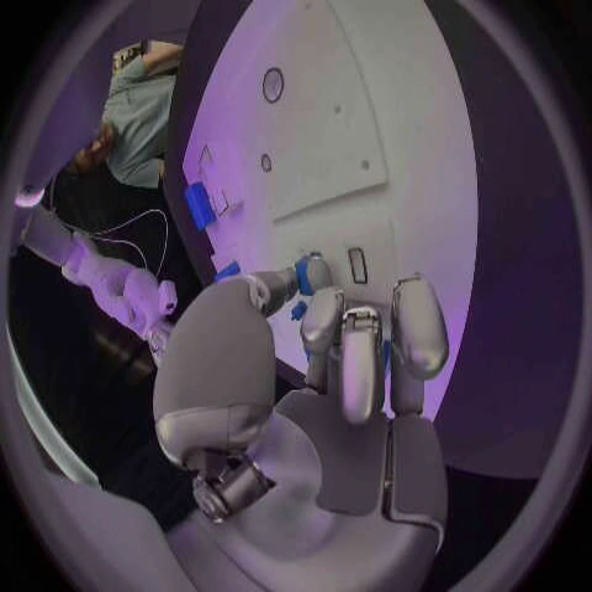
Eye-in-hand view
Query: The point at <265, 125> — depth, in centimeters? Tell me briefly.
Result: The point at <265, 125> sits 10.5 centimeters from the camera.
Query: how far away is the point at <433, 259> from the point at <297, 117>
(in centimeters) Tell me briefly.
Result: A string stretched from the point at <297, 117> to the point at <433, 259> would measure 11.4 centimeters.
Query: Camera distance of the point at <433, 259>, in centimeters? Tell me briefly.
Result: The estimated depth of the point at <433, 259> from the camera is 8.3 centimeters.
